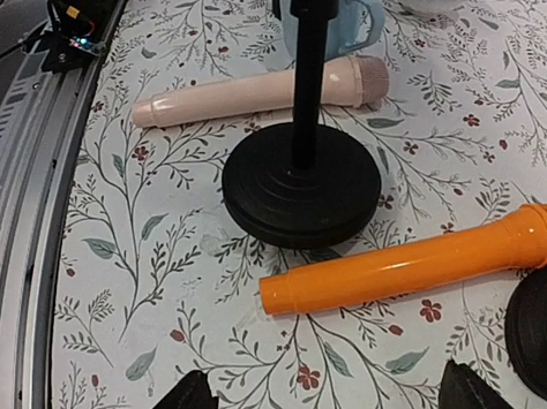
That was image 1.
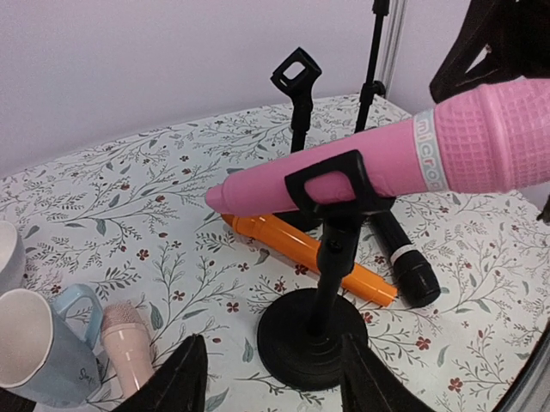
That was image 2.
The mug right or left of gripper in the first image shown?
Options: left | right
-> right
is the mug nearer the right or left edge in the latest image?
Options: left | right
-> left
